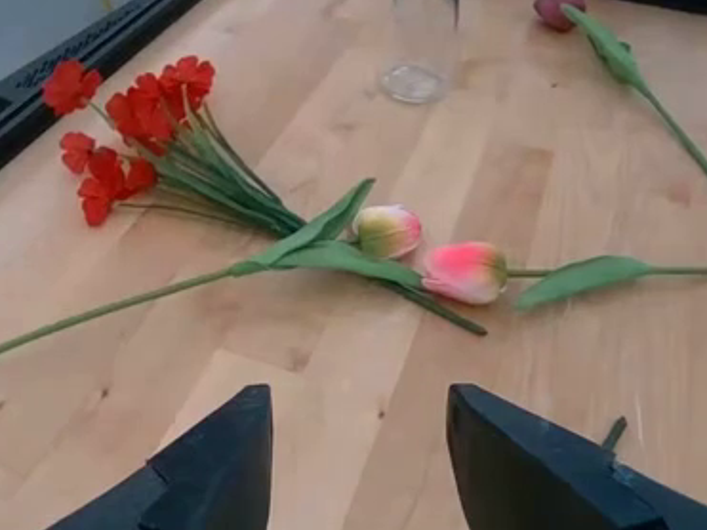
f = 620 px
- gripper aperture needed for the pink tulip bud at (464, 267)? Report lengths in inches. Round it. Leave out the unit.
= 2
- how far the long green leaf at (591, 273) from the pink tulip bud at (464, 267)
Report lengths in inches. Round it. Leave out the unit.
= 3
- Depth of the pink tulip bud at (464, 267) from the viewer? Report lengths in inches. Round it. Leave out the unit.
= 13
